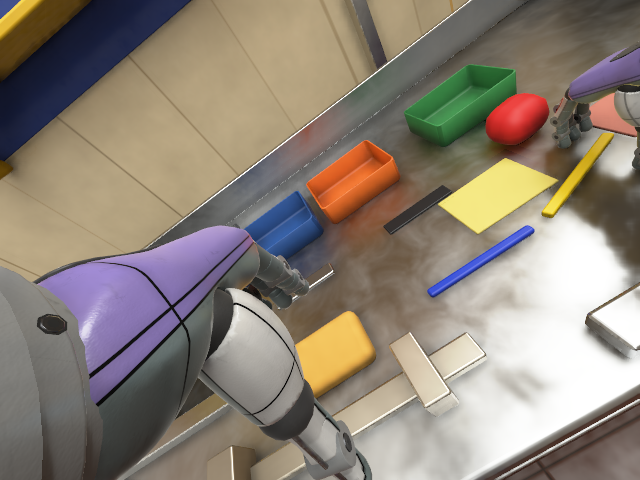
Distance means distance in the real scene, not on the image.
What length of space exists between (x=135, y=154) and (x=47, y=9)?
0.435 meters

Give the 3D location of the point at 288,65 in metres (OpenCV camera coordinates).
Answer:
(-0.112, -0.620, 0.990)

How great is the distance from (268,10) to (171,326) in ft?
3.684

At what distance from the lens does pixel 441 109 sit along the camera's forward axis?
1.959 ft

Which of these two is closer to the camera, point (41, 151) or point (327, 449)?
point (327, 449)

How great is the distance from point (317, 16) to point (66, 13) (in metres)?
0.699

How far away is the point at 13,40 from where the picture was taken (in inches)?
24.95

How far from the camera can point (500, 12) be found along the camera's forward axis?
2.255 ft

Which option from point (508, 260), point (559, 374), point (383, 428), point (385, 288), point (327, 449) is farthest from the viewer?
point (385, 288)

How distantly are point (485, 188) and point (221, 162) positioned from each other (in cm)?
97.0

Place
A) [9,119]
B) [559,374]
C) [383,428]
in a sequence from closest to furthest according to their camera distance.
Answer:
[559,374]
[383,428]
[9,119]

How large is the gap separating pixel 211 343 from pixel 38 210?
1362 mm

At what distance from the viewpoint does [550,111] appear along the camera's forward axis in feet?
1.470

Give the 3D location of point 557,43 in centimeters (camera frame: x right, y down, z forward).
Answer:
(46.1, -38.1, 54.0)

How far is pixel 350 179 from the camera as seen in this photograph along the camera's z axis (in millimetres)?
612

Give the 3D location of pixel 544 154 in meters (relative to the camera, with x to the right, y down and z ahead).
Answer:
(0.327, -0.124, 0.406)

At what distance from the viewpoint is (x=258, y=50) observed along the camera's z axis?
939mm

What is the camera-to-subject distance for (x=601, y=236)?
0.307m

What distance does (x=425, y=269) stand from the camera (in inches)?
15.38

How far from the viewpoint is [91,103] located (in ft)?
2.901

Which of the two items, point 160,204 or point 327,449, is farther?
point 160,204

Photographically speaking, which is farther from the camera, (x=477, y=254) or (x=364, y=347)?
(x=477, y=254)

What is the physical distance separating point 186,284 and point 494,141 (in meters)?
0.520
